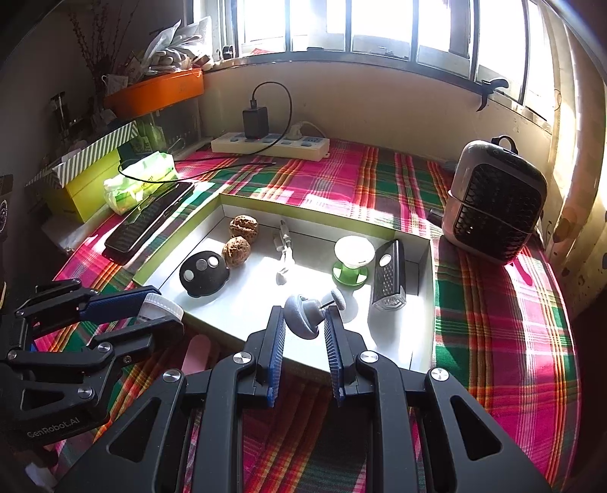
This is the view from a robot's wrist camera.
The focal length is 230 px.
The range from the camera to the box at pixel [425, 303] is 16.9 centimeters.
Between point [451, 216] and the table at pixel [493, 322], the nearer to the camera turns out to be the table at pixel [493, 322].
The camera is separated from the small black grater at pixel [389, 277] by 18.3 centimeters.
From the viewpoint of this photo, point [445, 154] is 41.6 centimeters away.
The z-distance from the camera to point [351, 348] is 8.6 centimeters.
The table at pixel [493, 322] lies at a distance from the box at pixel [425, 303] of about 9.8 centimeters.
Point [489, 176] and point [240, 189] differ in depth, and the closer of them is point [489, 176].
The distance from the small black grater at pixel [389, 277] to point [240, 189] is 24.9 centimeters.
